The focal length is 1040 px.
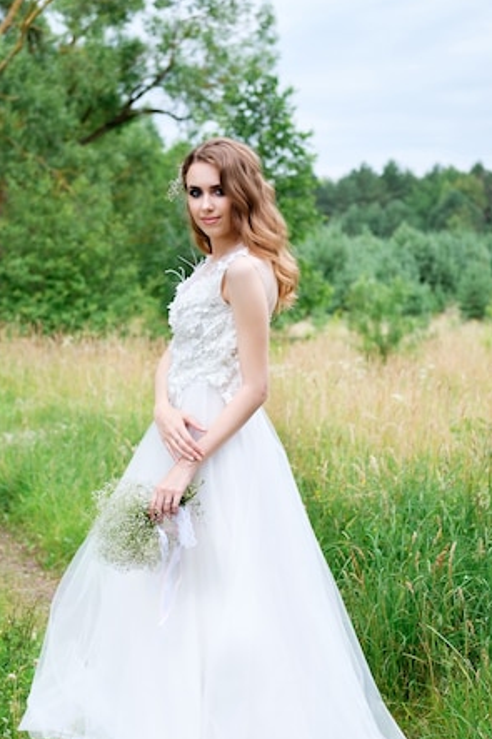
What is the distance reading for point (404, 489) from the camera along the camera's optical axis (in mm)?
5167

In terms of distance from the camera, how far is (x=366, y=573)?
4.69m

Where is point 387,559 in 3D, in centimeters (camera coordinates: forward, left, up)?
(454, -62, -83)

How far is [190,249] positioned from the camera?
72.9 feet

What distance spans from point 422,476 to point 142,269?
59.4 feet

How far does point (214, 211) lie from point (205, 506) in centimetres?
105

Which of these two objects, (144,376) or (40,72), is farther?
(40,72)

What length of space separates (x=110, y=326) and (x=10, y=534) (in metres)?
11.3

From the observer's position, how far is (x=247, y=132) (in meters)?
20.5

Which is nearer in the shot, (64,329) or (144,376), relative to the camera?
(144,376)

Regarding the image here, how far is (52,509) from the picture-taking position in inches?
280

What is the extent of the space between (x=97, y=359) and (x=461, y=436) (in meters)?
6.77

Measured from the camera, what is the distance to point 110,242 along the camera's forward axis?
20.5m

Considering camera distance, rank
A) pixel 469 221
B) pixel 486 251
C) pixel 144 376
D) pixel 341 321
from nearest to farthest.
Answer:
pixel 144 376
pixel 341 321
pixel 486 251
pixel 469 221

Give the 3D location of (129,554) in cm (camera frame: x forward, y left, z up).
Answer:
(354, 40, -63)

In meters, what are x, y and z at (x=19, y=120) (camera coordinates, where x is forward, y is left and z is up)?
(17.95, 3.90, 4.27)

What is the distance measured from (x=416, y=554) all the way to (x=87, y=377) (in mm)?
6402

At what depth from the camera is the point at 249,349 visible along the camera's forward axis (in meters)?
3.60

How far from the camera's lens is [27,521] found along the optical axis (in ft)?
23.9

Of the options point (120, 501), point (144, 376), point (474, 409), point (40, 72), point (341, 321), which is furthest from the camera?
point (341, 321)

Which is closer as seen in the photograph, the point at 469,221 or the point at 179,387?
the point at 179,387

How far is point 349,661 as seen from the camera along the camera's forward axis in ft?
12.0

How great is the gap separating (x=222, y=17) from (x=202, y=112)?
1.85 m
